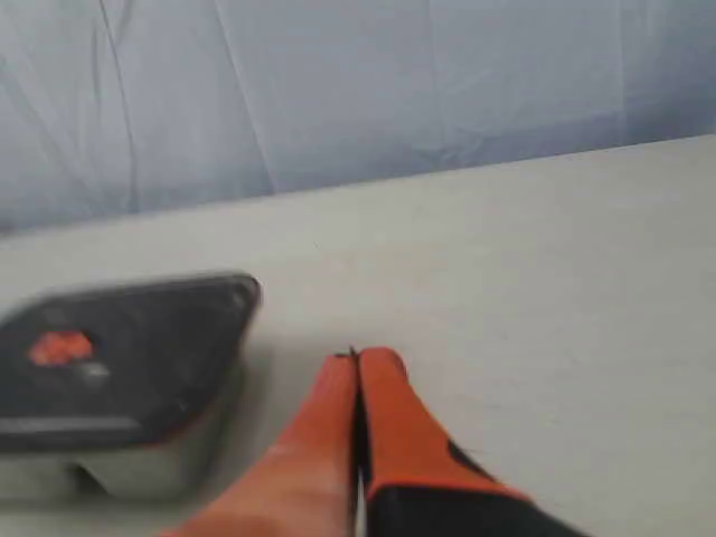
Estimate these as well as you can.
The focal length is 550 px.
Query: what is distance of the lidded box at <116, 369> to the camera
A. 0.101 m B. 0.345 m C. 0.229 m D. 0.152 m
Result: B
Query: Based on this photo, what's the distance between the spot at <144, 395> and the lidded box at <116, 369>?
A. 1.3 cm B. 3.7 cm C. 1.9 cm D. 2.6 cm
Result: B
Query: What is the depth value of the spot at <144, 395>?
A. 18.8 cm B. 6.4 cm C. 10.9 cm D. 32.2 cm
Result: D
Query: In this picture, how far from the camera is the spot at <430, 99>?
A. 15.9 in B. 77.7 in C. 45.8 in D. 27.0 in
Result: D
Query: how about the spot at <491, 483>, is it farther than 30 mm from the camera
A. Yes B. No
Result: A
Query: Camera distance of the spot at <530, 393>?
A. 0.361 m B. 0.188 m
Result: A
